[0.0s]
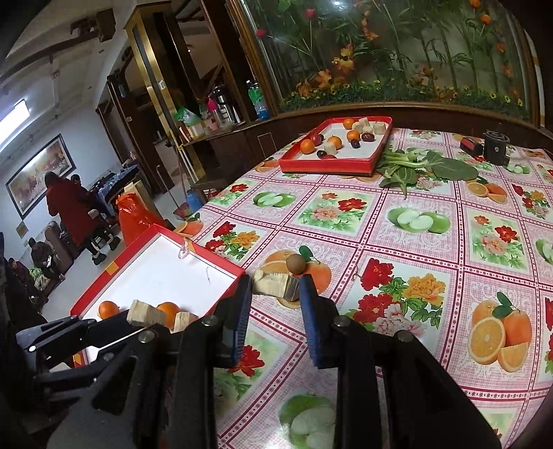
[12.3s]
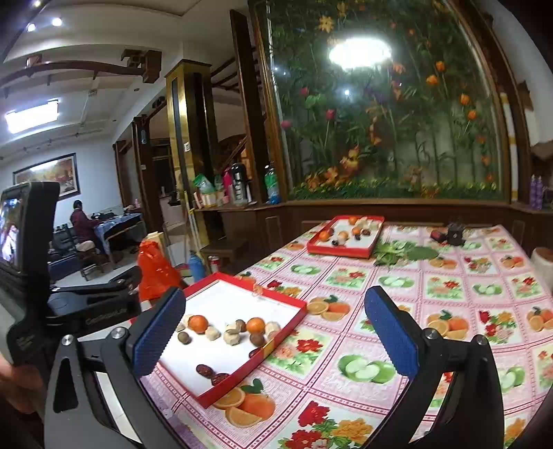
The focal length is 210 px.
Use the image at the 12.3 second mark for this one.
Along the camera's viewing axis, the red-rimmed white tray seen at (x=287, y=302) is 15.9 in out.
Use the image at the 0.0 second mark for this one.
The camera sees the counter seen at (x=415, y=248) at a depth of 7.7 in.
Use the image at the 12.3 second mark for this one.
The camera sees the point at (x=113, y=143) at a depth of 146.7 in.
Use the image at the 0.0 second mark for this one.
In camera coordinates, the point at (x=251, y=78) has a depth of 48.0 in.
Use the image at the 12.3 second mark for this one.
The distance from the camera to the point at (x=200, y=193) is 83.7 in.
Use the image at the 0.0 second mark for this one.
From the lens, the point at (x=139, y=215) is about 33.9 in away.
